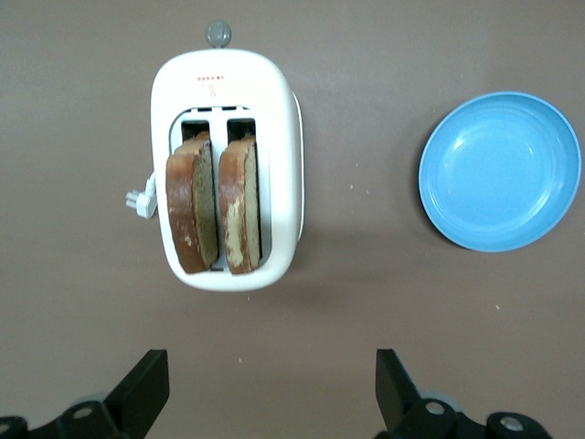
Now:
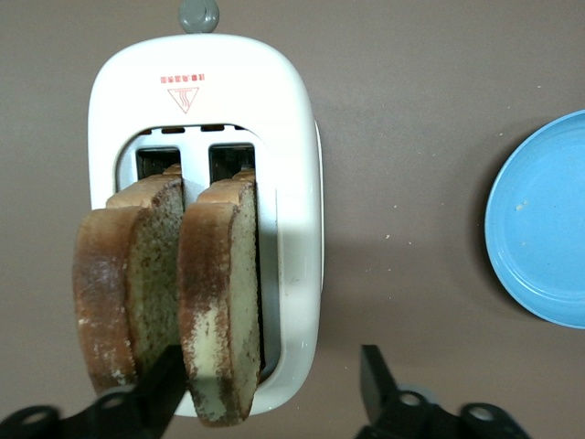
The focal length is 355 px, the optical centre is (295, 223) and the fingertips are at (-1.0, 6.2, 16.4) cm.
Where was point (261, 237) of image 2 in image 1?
[260, 177]
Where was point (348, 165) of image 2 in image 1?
[322, 134]
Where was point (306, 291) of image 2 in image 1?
[288, 213]
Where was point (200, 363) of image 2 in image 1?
[230, 230]
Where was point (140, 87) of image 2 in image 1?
[184, 83]
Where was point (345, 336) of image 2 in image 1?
[319, 263]
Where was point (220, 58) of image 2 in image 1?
[234, 65]
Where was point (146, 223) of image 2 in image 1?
[197, 163]
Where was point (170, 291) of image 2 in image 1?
[207, 204]
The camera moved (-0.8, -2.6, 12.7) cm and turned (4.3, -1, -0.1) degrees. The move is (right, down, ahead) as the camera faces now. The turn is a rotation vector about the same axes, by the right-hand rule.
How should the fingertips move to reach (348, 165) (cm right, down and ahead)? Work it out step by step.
Same point in image 1: (322, 134)
Lens distortion: small
Corrected for the turn = (322, 134) rotated by (-4.3, 1, 0.1) degrees = (328, 162)
Parallax in x = 328 - 348 = -20 px
Pixels from centre = 328 - 295 = 33 px
Depth = (focal length * move right - pixels from centre * move ahead) / parallax = (355 * (-0.8) - 33 * 12.7) / (-20) = (-284 - 419.1) / (-20) = -703.1 / (-20) = 35.2 cm
Right of the camera = (x - centre x) * depth / focal length = (348 - 295) * 35.2 / 355 = 5.3 cm
Down from the camera = (y - centre y) * depth / focal length = (165 - 223) * 35.2 / 355 = -5.8 cm
Offset = (right, down, depth) - fingertips = (5.3, -5.8, 35.2) - (-1.0, 6.2, 16.4) = (6.3, -12.0, 18.8) cm
Between the fingers? no
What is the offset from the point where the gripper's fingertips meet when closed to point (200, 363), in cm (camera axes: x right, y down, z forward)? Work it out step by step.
Same point in image 1: (230, 230)
Lens distortion: small
Corrected for the turn = (230, 230) rotated by (-4.3, 1, 0.1) degrees = (236, 257)
Parallax in y = 257 - 363 = -106 px
Pixels from centre = 257 - 223 = 34 px
Depth = (focal length * move down - pixels from centre * move ahead) / parallax = (355 * (-2.6) - 34 * 12.7) / (-106) = (-923 - 431.8) / (-106) = -1354.8 / (-106) = 12.8 cm
Right of the camera = (x - centre x) * depth / focal length = (200 - 295) * 12.8 / 355 = -3.4 cm
Down from the camera = (y - centre y) * depth / focal length = (363 - 223) * 12.8 / 355 = 5.0 cm
Offset = (right, down, depth) - fingertips = (-3.4, 5.0, 12.8) - (-1.0, 6.2, 16.4) = (-2.4, -1.2, -3.6) cm
Between the fingers? maybe
